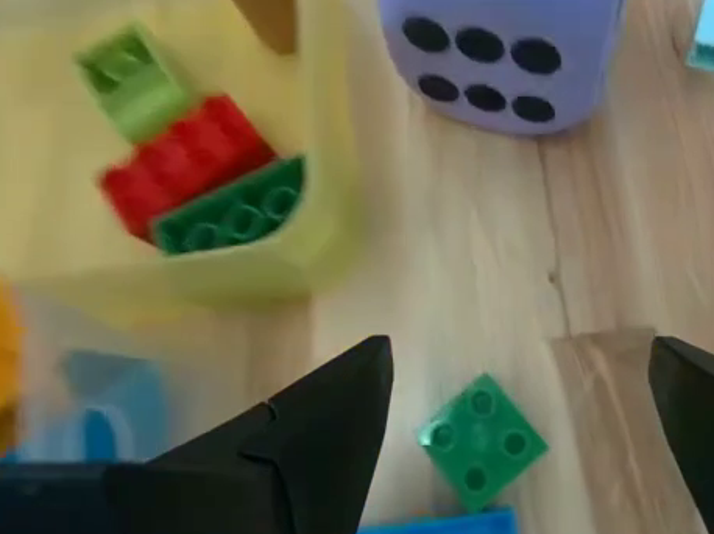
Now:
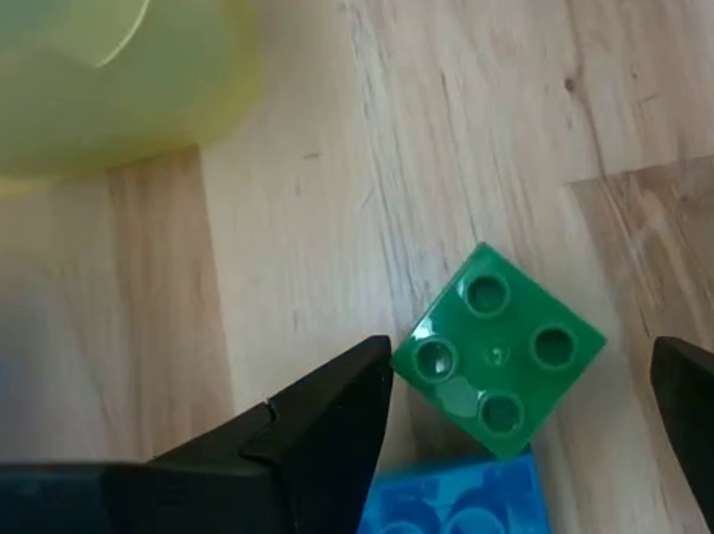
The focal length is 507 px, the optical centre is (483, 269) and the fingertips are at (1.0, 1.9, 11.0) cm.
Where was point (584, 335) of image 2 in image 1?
[534, 441]
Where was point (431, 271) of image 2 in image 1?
[454, 388]
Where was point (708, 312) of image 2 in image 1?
[632, 428]
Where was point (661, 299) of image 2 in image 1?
[602, 418]
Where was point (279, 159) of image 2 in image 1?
[367, 311]
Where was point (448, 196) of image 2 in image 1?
[470, 341]
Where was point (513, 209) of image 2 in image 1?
[511, 353]
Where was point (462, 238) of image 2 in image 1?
[475, 369]
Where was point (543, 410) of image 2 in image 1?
[502, 482]
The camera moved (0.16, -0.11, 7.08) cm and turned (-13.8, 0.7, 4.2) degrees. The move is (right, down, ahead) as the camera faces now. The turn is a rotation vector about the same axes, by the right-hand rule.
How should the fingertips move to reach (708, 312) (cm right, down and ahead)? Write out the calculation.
Match in image 1: (632, 428)
Lens distortion: small
Corrected for the turn = (632, 428) rotated by (13.8, -0.7, -4.2) degrees = (626, 290)
Shift in x = 626 − 708 = -82 px
Pixels from centre = 626 − 483 = 143 px
Depth = (focal length × move right − pixels from centre × move ahead) ÷ shift = (507 × 0.16 − 143 × 7.08) ÷ (-82) = (81.12 − 1012.44) ÷ (-82) = -931.32 ÷ (-82) = 11.4 cm
Right of the camera = (x − centre x) × depth ÷ focal length = (708 − 483) × 11.4 ÷ 507 = 5.1 cm
Down from the camera = (y − centre y) × depth ÷ focal length = (312 − 269) × 11.4 ÷ 507 = 1.0 cm
Offset = (right, down, depth) − fingertips = (5.1, 1.0, 11.4) − (1.0, 1.9, 11.0) = (4.1, -0.9, 0.4) cm
Between the fingers? maybe
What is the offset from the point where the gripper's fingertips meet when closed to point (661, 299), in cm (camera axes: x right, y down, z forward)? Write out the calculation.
Match in image 1: (602, 418)
Lens distortion: small
Corrected for the turn = (602, 418) rotated by (13.8, -0.7, -4.2) degrees = (597, 283)
Shift in x = 597 − 661 = -64 px
Pixels from centre = 597 − 483 = 114 px
Depth = (focal length × move right − pixels from centre × move ahead) ÷ shift = (507 × 0.16 − 114 × 7.08) ÷ (-64) = (81.12 − 807.12) ÷ (-64) = -726 ÷ (-64) = 11.3 cm
Right of the camera = (x − centre x) × depth ÷ focal length = (661 − 483) × 11.3 ÷ 507 = 4.0 cm
Down from the camera = (y − centre y) × depth ÷ focal length = (299 − 269) × 11.3 ÷ 507 = 0.7 cm
Offset = (right, down, depth) − fingertips = (4.0, 0.7, 11.3) − (1.0, 1.9, 11.0) = (3.0, -1.2, 0.3) cm
Between the fingers? maybe
